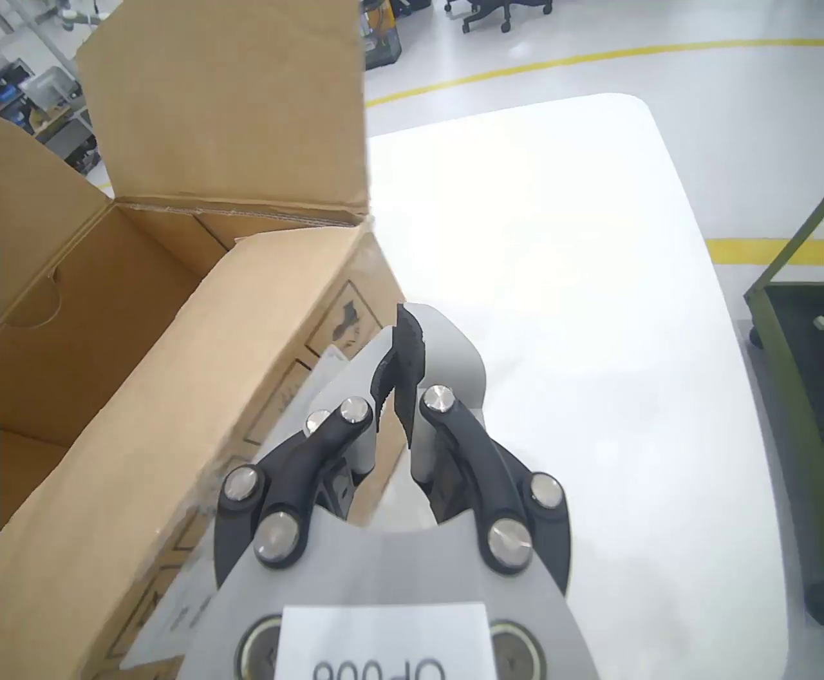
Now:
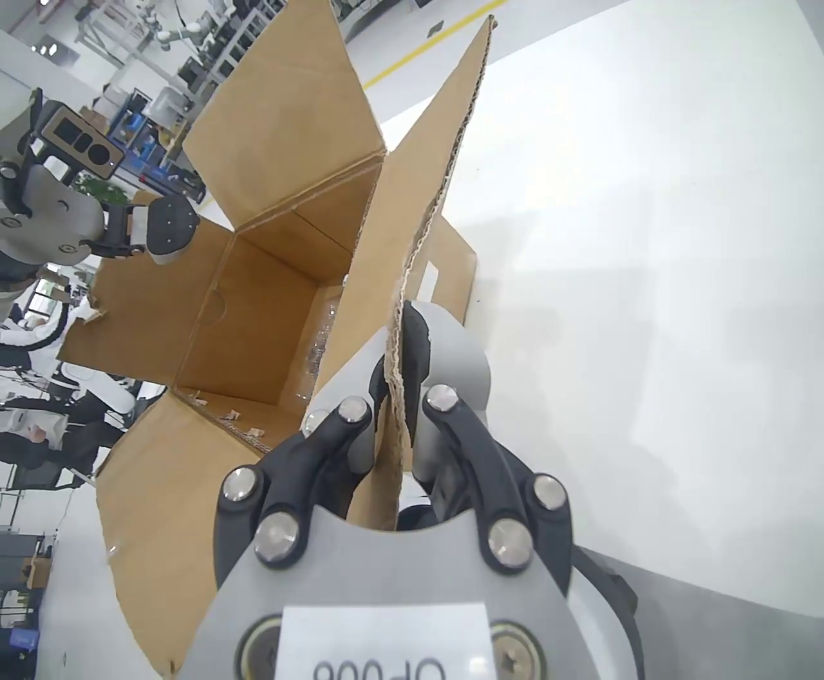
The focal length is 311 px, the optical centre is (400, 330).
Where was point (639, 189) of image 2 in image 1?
[521, 267]
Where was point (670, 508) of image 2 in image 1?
hidden
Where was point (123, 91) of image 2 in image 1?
[4, 58]
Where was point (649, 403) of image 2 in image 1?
hidden
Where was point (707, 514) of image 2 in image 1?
[586, 623]
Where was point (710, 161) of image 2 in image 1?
[582, 251]
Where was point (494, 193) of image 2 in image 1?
[388, 247]
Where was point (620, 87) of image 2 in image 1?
[510, 174]
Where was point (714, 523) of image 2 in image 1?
[593, 634]
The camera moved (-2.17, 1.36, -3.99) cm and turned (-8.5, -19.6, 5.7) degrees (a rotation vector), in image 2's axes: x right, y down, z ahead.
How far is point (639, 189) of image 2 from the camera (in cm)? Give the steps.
In image 1: (521, 267)
Lens distortion: too large to triangulate
Estimated depth ≈ 25.7 cm
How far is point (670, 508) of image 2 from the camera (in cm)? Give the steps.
In image 1: hidden, so can't triangulate
Estimated depth ≈ 18.3 cm
